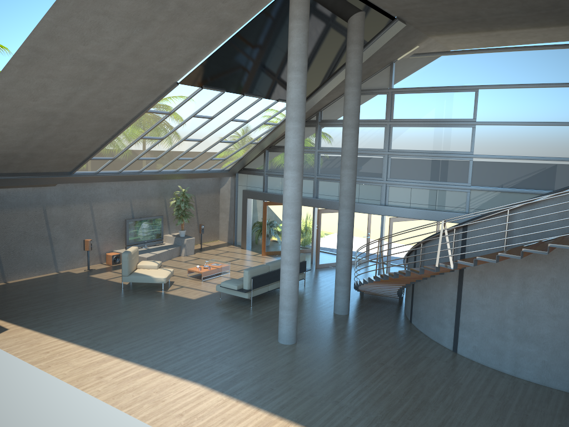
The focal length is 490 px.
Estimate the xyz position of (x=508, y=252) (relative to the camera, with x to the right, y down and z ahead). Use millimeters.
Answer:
(3515, 605, 7724)

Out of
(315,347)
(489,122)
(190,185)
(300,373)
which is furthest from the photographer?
(190,185)

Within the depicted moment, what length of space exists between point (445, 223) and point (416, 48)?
788cm

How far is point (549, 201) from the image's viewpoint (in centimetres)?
817

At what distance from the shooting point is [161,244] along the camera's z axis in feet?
57.7

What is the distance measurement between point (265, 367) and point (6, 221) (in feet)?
29.2

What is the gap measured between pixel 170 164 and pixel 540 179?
10776 millimetres

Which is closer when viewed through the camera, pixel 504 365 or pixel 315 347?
pixel 504 365

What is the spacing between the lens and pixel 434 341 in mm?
10276

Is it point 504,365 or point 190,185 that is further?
point 190,185

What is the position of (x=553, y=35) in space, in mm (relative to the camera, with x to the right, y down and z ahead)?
(7188, -4750, 13184)

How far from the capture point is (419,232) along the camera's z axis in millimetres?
15343

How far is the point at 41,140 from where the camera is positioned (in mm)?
11126

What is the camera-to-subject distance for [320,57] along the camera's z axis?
1233 centimetres

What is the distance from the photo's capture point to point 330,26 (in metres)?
11.0

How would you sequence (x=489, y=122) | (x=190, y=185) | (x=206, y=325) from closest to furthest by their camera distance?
(x=206, y=325), (x=489, y=122), (x=190, y=185)

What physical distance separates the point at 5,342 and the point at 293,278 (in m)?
5.68

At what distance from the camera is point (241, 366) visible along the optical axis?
881cm

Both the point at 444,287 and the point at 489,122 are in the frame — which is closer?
the point at 444,287

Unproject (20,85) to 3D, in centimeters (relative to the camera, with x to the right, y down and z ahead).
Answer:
(-475, -231, 888)

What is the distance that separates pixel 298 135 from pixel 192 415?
5167mm

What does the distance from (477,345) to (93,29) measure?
884 cm

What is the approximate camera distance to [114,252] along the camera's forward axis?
52.9ft
